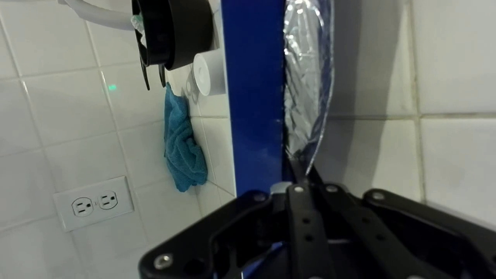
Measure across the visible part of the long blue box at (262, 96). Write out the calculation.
True size ≈ 3.1 cm
Edge pixels: (228, 98), (283, 96)
Size in the image = √((283 − 228)² + (98 − 96)²) = 55 px
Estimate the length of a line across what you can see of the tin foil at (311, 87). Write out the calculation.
True size ≈ 2.7 cm
Edge pixels: (284, 87), (332, 87)
Size in the image = 332 − 284 = 48 px
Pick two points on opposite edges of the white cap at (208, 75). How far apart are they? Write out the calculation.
True size ≈ 3.7 cm
Edge pixels: (207, 52), (210, 95)
Size in the image = √((210 − 207)² + (95 − 52)²) = 43 px
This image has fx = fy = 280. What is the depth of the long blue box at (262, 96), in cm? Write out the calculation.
Distance from the camera = focal length × true size ÷ size in the image = 280 × 3.1 ÷ 55 = 15.8 cm
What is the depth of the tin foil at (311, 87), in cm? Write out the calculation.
Distance from the camera = focal length × true size ÷ size in the image = 280 × 2.7 ÷ 48 = 15.8 cm
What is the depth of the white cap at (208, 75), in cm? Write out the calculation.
Distance from the camera = focal length × true size ÷ size in the image = 280 × 3.7 ÷ 43 = 24.1 cm
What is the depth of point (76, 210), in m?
0.498
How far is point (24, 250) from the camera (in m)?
0.469
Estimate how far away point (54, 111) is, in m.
0.475
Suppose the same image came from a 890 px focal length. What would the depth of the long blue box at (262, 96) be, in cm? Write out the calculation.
Distance from the camera = focal length × true size ÷ size in the image = 890 × 3.1 ÷ 55 = 50.2 cm
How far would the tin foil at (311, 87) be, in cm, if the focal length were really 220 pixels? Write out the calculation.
Distance from the camera = focal length × true size ÷ size in the image = 220 × 2.7 ÷ 48 = 12.4 cm
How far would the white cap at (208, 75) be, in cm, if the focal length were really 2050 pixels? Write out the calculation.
Distance from the camera = focal length × true size ÷ size in the image = 2050 × 3.7 ÷ 43 = 176.4 cm
